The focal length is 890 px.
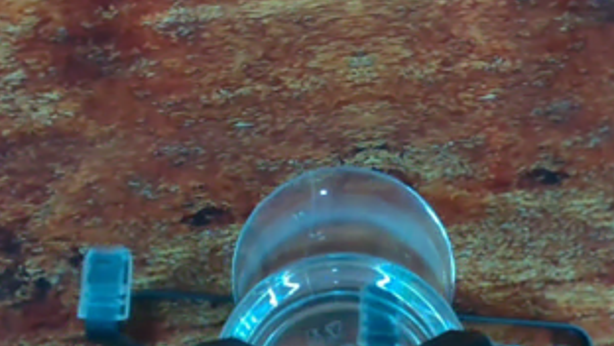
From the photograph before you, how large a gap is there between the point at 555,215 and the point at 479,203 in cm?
3.4

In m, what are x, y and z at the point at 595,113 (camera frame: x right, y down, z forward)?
(0.129, -0.027, 0.391)

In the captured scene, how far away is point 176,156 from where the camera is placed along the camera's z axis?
1.285ft

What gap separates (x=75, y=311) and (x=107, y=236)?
3.4 cm

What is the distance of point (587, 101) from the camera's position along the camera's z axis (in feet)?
1.283

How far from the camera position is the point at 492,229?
389mm

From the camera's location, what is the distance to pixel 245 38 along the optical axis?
0.394m

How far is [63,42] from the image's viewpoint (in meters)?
0.394

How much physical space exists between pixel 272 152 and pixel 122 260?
0.485ft

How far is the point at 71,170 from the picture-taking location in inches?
15.41

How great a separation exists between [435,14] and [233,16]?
0.091 m

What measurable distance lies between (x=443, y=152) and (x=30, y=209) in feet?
0.593

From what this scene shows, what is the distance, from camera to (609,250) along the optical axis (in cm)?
38.8

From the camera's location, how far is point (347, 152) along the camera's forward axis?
391 millimetres

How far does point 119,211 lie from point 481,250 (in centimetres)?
15.8

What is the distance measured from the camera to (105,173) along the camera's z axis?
39.1 centimetres

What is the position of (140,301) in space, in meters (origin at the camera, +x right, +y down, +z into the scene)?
(-0.071, 0.055, 0.389)

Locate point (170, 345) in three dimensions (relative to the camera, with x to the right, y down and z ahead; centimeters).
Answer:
(-5.8, 7.3, 38.7)
